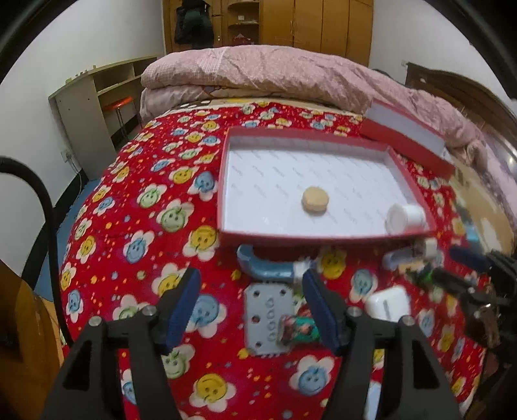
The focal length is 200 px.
hey, quick one: if someone slid the red box located at <407, 184> over to the grey perforated plate located at <263, 310>, would it be getting closer to the camera or farther from it?
closer
Please state how far the tan round disc located at <315, 200> has to travel left/right, up/down and forward/back, in directions relative to the camera, to get to the white jar located at <403, 218>.
right 103 mm, then down 19 mm, then back 35 mm
In the wrist camera image, which vertical direction is the white jar from the grey perforated plate located at <263, 310>? Reply with down or up.
up
Across the image, toward the white case located at <387, 304>, which way does the grey perforated plate located at <263, 310> need to go? Left or right?
right
Down or up in the picture: which way must the red box located at <407, 184> go to end up at the grey perforated plate located at <263, 310>?
down
